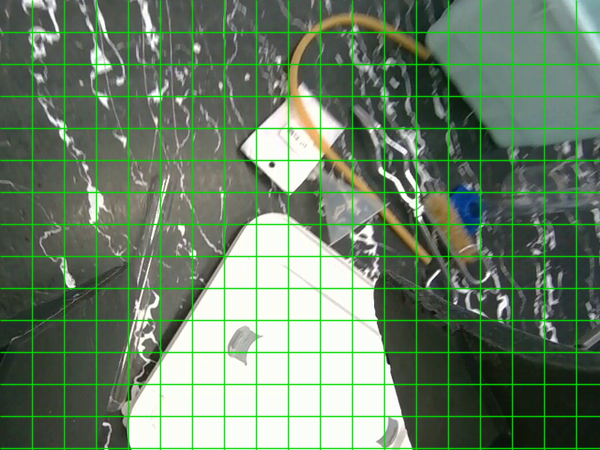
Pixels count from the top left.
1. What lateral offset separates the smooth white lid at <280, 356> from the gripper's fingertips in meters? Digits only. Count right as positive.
+0.022
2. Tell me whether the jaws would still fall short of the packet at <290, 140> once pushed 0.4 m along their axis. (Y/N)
N.
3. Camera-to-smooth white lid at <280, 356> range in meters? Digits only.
0.352
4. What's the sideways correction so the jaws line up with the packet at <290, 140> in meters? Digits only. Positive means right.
+0.030
